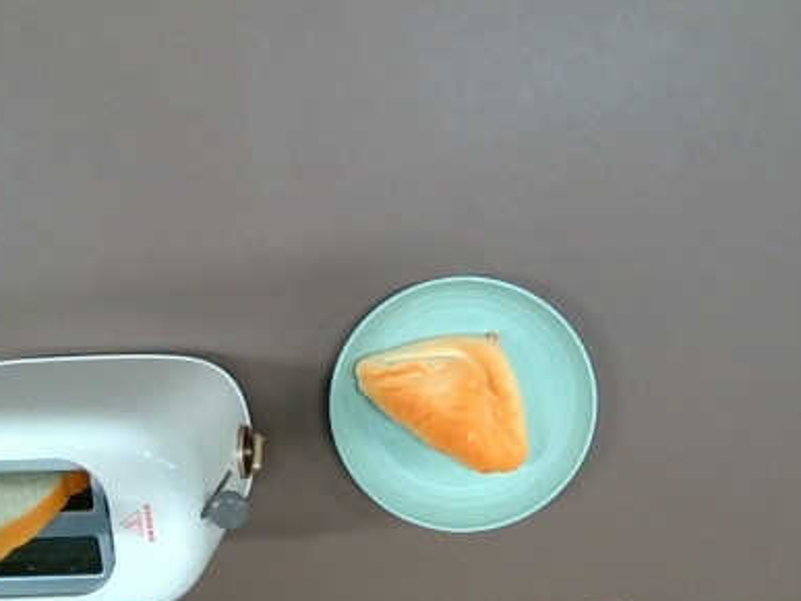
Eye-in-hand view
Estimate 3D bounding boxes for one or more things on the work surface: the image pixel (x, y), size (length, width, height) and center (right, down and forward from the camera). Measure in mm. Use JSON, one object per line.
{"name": "light green plate", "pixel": [414, 483], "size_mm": [201, 195, 19], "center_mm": [48, 81, 614]}

